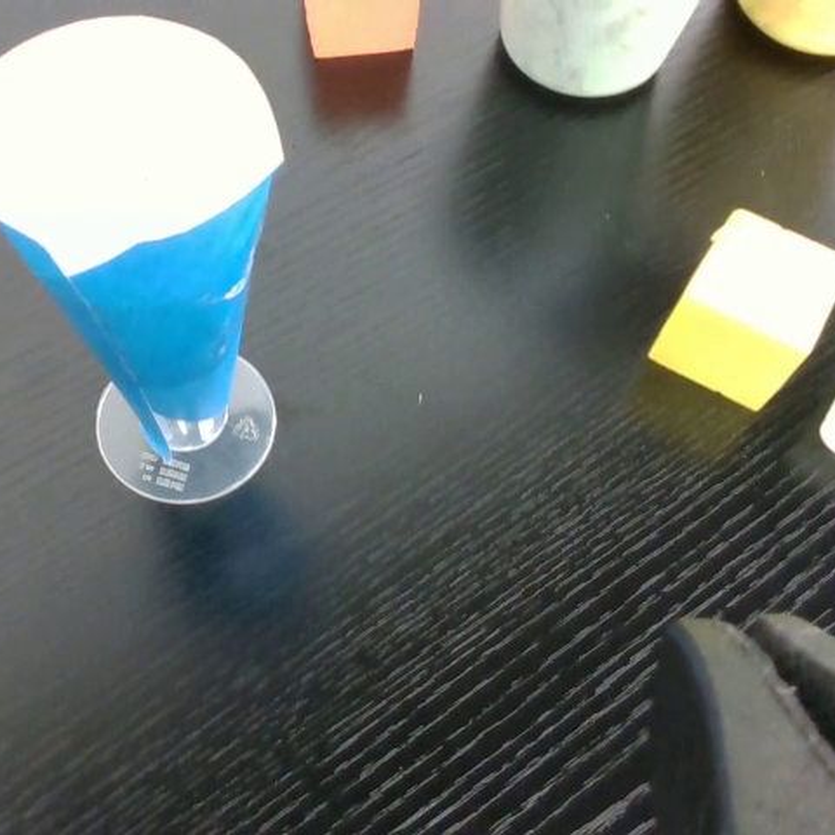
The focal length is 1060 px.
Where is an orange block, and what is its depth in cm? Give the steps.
Location: (336, 35)
Edges: (308, 29), (416, 29)
Apparent size = 416 - 308 = 108 px
True size ≈ 3.9 cm
Distance from the camera = focal length × true size / apparent size = 1060 × 3.9 / 108 = 38.3 cm
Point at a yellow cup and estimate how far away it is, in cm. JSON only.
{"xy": [818, 26], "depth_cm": 37.9}
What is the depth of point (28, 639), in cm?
28.2
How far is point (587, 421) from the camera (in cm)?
31.8
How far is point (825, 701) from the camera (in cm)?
9.3
